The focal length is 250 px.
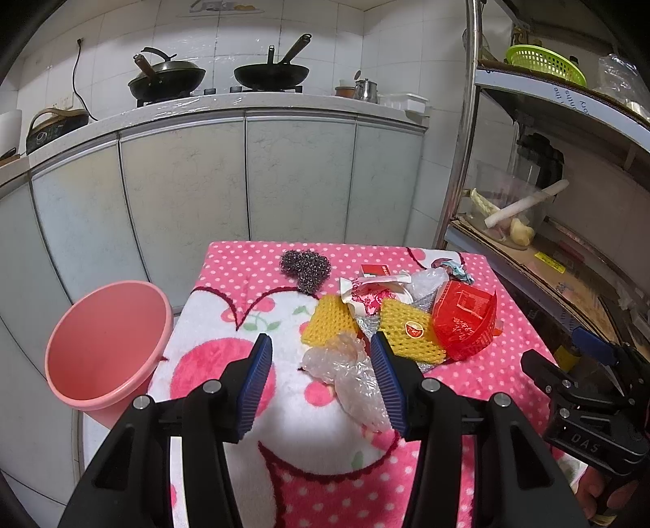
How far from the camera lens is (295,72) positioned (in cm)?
73.9

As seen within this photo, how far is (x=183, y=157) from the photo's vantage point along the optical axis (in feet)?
1.932

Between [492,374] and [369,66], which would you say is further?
[369,66]

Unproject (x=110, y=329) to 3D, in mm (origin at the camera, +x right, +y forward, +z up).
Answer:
(-361, 303, -90)

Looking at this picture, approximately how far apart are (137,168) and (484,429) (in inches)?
33.04

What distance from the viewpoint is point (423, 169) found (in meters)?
0.998

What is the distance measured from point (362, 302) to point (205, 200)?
2.113 feet

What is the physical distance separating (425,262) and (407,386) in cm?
36.5

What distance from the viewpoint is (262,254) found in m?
0.388

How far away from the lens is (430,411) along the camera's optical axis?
66 mm

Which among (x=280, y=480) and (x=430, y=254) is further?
(x=430, y=254)

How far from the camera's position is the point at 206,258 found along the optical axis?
1.209 ft

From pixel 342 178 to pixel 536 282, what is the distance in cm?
72.9

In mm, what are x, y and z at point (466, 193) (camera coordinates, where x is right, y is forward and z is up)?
(350, 517, 203)

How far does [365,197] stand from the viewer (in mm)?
974

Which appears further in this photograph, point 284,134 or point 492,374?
point 284,134

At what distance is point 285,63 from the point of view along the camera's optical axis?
652 millimetres

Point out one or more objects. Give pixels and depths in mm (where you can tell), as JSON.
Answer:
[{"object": "pink bin", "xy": [103, 345]}, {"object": "crumpled clear plastic bag", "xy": [349, 375]}, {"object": "dark steel scourer", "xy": [305, 266], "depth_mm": 326}, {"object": "desk", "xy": [228, 267], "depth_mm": 358}]
